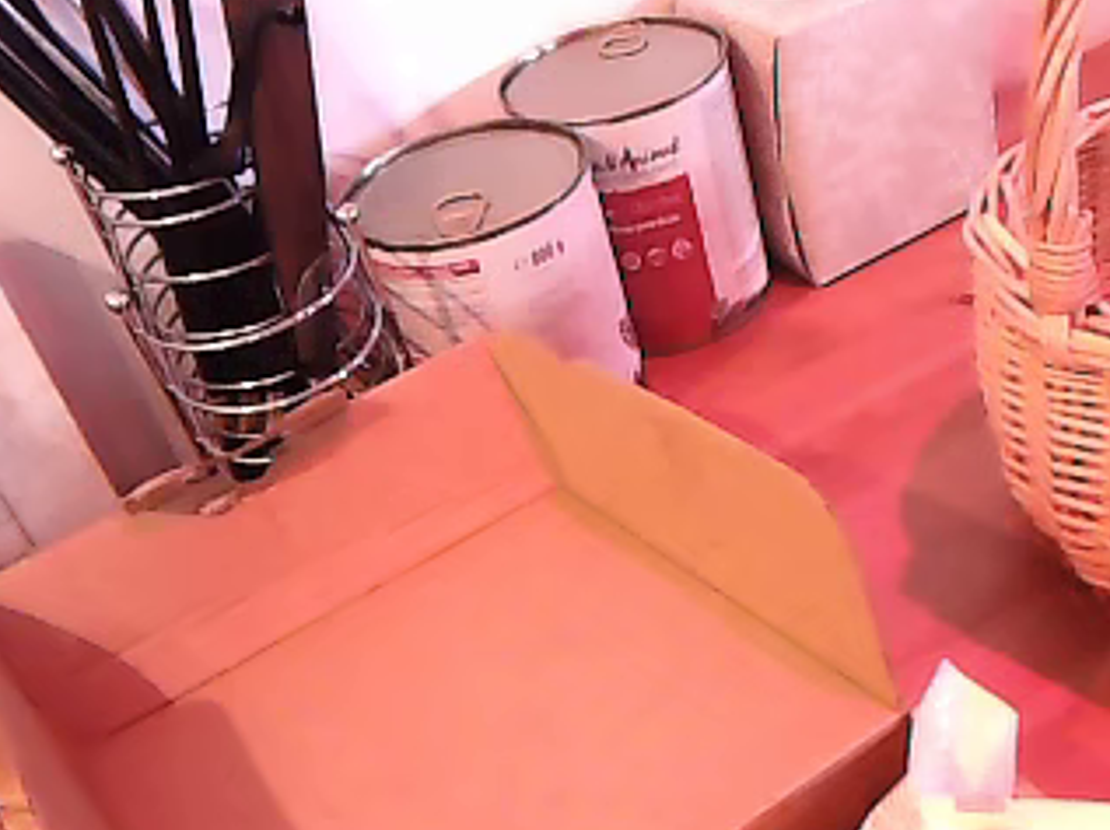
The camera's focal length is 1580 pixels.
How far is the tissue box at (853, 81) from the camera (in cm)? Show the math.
Actual size ≈ 12.2 cm
Opposite edges: (742, 135), (985, 19)
Size in pixels = √((985 − 742)² + (135 − 19)²) = 269 px
Distance = focal length × actual size ÷ size in pixels = 1580 × 12.2 ÷ 269 = 71.7 cm
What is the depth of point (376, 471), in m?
0.560
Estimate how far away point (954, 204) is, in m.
0.759
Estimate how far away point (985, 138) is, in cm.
75.0
